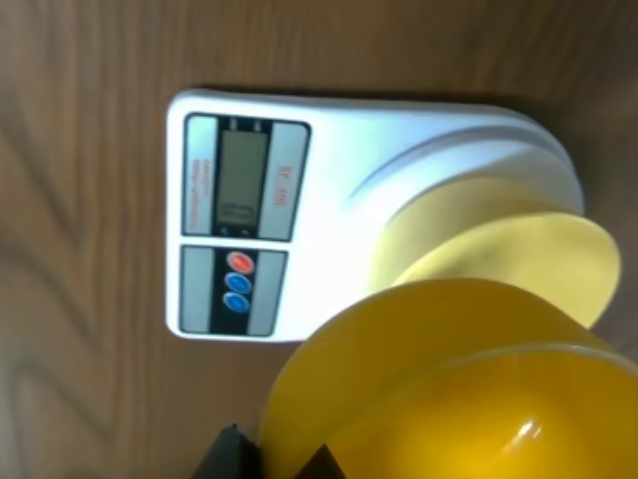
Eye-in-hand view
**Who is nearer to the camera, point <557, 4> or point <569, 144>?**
Point <557, 4>

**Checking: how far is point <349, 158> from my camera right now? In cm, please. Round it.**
Roughly 26cm

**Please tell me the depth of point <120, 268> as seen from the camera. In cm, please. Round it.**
Roughly 30cm

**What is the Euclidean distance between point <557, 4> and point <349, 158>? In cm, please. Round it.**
Roughly 12cm

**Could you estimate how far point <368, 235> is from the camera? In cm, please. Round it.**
Roughly 28cm

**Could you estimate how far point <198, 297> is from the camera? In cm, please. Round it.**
Roughly 31cm

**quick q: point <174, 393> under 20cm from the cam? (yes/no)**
No

